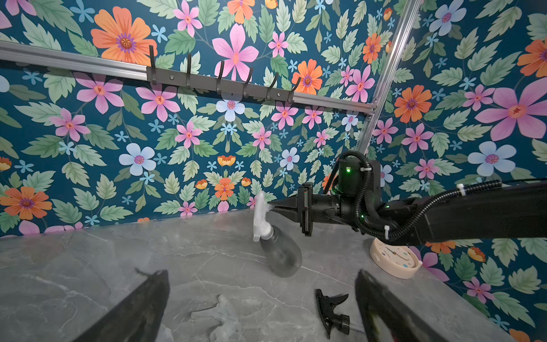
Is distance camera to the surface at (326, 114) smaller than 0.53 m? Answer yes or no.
no
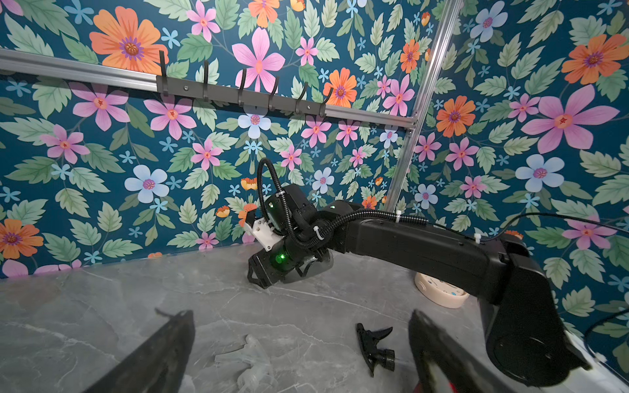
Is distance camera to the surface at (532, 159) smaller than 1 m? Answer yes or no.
yes
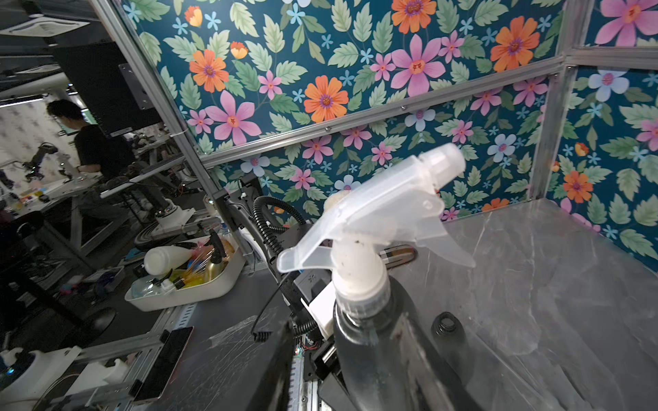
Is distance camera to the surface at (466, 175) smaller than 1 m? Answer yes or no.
yes
